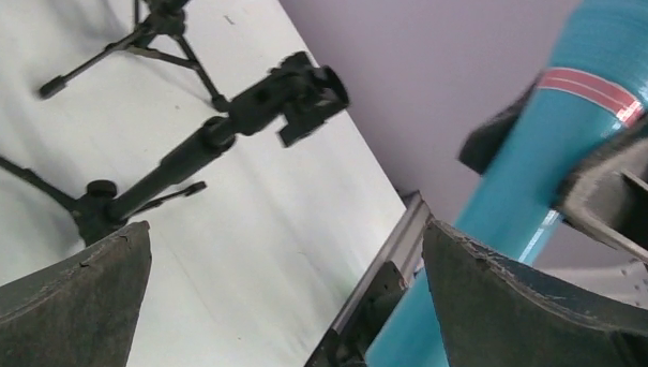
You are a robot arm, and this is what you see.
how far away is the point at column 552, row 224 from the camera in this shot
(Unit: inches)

Measured from the camera, the point at column 552, row 224 is 7.0 inches away.

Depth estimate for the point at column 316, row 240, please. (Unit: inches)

Measured from the camera, the point at column 316, row 240 is 21.5 inches away.

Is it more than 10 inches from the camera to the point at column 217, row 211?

Yes.

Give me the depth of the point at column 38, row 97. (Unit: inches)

The distance from the camera to the point at column 38, row 97 is 13.6 inches.

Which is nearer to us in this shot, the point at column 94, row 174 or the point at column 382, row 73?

Of the point at column 94, row 174 and the point at column 382, row 73, the one in front from the camera's view is the point at column 94, row 174.

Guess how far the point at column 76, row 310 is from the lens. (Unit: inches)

The depth of the point at column 76, row 310 is 3.7 inches.

